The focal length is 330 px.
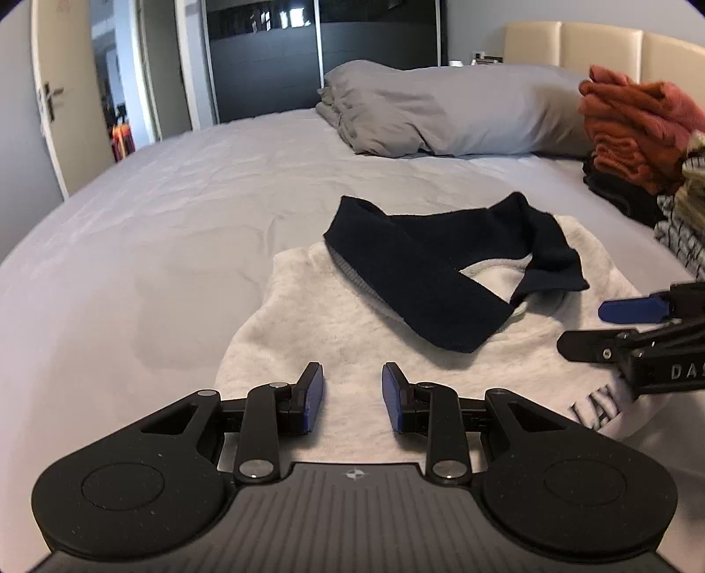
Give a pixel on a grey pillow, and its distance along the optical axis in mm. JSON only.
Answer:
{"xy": [440, 110], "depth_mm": 584}

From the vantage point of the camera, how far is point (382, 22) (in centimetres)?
169.3

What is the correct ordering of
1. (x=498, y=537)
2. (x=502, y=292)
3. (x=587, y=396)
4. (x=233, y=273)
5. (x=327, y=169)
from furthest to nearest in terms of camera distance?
1. (x=327, y=169)
2. (x=233, y=273)
3. (x=502, y=292)
4. (x=587, y=396)
5. (x=498, y=537)

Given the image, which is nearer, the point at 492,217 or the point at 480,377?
the point at 480,377

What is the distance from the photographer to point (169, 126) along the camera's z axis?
8.846ft

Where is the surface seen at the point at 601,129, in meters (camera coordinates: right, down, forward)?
(0.425, -0.285, 0.395)

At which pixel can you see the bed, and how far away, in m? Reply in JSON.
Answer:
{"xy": [176, 211], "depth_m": 0.451}

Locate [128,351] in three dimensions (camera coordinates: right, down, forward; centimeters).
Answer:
(-19.7, 4.9, 23.0)

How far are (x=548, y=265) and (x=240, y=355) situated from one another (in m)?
0.199

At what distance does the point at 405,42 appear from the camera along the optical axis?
1806 millimetres

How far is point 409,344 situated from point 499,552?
12.3 centimetres

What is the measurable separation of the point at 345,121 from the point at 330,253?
2.246 ft

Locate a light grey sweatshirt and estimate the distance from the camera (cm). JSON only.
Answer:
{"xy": [352, 326], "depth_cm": 16.3}

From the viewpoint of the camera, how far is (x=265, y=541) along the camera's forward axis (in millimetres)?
40

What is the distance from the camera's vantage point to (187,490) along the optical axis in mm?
48

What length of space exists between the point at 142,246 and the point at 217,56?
2100mm

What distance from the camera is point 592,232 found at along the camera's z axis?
35.4 cm

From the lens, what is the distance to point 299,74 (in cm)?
185.3

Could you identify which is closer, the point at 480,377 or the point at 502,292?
the point at 480,377

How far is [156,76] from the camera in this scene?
2302 millimetres
